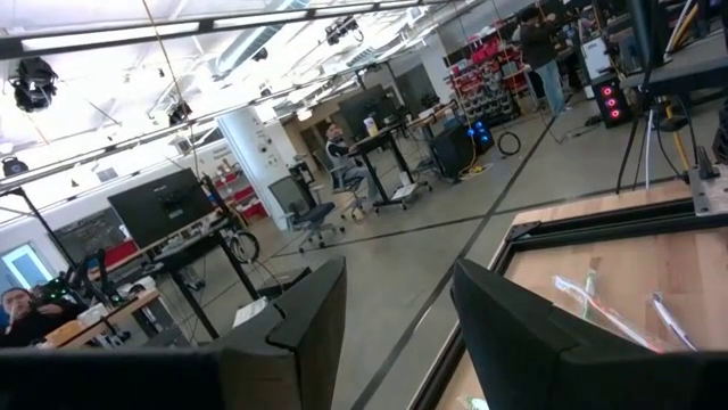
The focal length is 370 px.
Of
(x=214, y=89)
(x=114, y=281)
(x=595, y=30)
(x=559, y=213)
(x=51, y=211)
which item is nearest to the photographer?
(x=559, y=213)

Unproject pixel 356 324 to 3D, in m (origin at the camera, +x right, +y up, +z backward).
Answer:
(-0.073, -0.804, -2.565)

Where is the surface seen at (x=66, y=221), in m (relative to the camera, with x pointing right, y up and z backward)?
(-3.495, -0.152, -4.235)

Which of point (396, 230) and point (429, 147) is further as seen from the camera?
point (429, 147)

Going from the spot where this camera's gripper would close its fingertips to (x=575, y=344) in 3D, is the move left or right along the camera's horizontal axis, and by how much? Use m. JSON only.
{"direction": "right", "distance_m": 0.024}

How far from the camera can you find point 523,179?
354.4cm

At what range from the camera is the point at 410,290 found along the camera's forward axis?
2.64m

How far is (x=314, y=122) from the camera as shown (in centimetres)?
543.5

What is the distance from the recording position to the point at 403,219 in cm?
412.8

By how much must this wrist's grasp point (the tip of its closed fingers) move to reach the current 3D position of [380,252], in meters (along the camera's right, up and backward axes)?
(0.119, -0.403, -3.457)

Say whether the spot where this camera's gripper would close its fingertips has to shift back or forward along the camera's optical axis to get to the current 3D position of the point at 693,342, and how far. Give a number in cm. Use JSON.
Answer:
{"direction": "forward", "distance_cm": 27.0}

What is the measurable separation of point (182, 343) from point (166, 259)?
2.095 ft

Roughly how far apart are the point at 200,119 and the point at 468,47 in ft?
12.58

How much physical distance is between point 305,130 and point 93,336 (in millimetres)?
3812

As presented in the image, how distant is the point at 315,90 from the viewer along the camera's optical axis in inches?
209.62

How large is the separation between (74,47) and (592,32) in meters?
4.58

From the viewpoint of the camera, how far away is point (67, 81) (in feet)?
12.22

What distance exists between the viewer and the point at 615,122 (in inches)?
141.40

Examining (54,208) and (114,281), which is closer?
(114,281)

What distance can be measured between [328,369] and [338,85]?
5.58 meters

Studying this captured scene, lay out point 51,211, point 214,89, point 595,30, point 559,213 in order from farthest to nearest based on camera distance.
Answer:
point 214,89
point 51,211
point 595,30
point 559,213

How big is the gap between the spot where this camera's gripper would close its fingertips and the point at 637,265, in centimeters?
56.8

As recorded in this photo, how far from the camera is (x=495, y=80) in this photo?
5142mm

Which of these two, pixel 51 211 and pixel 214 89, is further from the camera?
pixel 214 89

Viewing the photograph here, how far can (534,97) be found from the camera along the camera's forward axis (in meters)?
5.06

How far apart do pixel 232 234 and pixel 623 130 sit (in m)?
3.73

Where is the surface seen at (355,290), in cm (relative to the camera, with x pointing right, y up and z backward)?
(-9.7, -68.4, -306.2)
